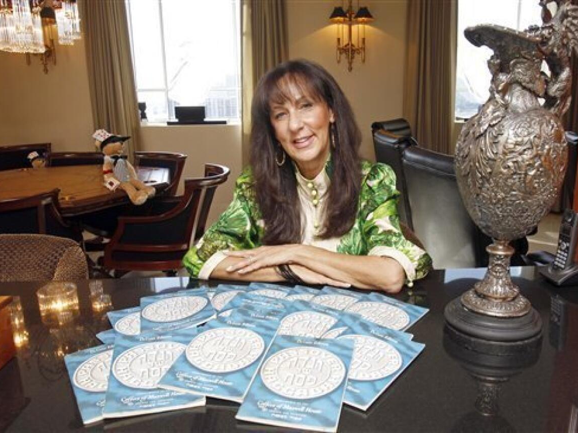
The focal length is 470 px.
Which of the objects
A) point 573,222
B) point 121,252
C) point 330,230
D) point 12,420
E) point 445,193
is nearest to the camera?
point 12,420

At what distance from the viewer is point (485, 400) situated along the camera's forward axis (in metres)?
0.68

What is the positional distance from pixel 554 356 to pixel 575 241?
42 cm

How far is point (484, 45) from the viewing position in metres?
0.80

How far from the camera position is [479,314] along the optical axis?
34.0 inches

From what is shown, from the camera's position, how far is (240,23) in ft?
18.3

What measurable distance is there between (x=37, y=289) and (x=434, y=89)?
5.53 m

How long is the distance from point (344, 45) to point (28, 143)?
163 inches

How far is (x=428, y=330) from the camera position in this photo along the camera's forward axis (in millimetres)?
889

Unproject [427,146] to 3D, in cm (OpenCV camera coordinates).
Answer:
(175, -89, 594)

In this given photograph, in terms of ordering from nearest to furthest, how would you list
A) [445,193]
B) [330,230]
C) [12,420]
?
1. [12,420]
2. [330,230]
3. [445,193]

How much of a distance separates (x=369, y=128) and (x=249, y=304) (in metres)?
5.46

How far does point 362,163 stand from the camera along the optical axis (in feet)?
5.28

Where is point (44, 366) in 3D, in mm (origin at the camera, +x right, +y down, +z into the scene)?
(-410, 251, 785)

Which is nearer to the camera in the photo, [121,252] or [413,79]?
[121,252]

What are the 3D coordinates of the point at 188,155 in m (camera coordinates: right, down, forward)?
(-1.27, -0.77, 5.94)

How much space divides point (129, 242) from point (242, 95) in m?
3.15

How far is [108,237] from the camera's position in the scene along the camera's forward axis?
12.9ft

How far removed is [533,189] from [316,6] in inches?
216

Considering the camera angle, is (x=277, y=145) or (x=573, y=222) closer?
(x=573, y=222)

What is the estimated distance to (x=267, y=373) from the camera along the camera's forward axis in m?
0.70

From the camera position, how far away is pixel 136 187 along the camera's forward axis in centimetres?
319

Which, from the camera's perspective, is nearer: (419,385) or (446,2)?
(419,385)
